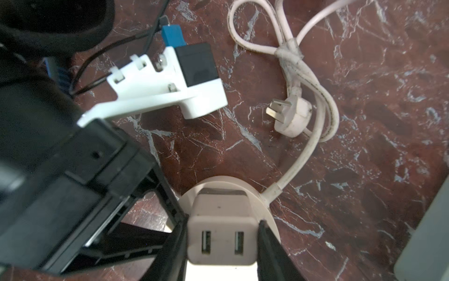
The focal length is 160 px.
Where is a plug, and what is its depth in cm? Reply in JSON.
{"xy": [290, 111], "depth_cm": 14.6}
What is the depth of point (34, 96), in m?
0.071
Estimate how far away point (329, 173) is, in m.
0.168
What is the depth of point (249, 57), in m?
0.188
